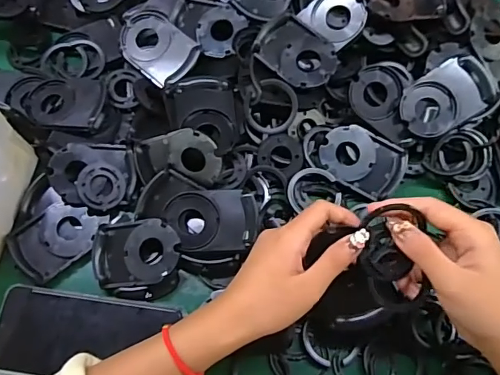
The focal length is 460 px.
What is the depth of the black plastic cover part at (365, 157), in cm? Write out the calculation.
Edge pixels: (325, 136), (403, 177)
True size ≈ 8.5 cm
Size in the image = √((403 − 325)² + (177 − 136)²) = 88 px
Distance = focal length × true size ÷ size in the image = 460 × 8.5 ÷ 88 = 44.4 cm
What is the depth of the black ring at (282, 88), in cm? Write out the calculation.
Edge pixels: (271, 78), (271, 135)
True size ≈ 5.4 cm
Size in the image = 135 − 78 = 57 px
Distance = focal length × true size ÷ size in the image = 460 × 5.4 ÷ 57 = 43.6 cm
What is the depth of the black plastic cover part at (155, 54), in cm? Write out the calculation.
Edge pixels: (125, 22), (187, 72)
True size ≈ 8.2 cm
Size in the image = √((187 − 125)² + (72 − 22)²) = 80 px
Distance = focal length × true size ÷ size in the image = 460 × 8.2 ÷ 80 = 47.1 cm
